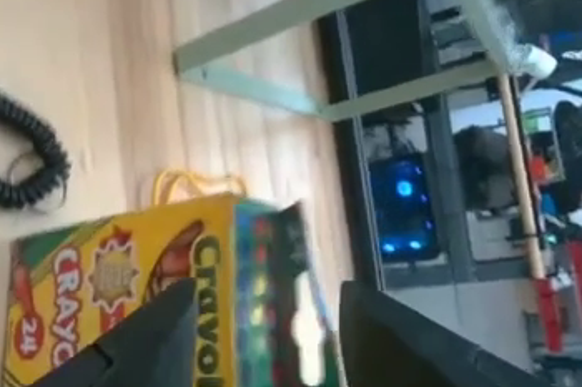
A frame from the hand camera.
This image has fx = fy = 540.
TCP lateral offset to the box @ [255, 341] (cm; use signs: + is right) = -0.3
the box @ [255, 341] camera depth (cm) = 14.2
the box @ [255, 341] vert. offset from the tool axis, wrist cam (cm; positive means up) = -2.7
